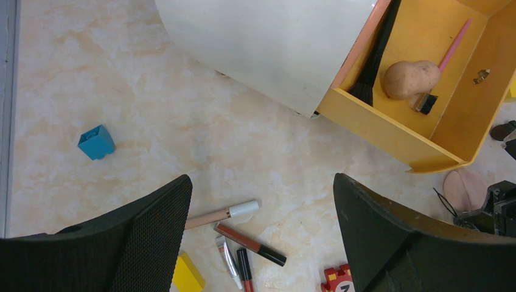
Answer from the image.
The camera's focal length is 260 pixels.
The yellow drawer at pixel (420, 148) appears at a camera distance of 22 cm.
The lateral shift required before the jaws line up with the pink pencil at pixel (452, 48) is 21 cm to the right.
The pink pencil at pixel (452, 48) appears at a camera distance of 29 cm.
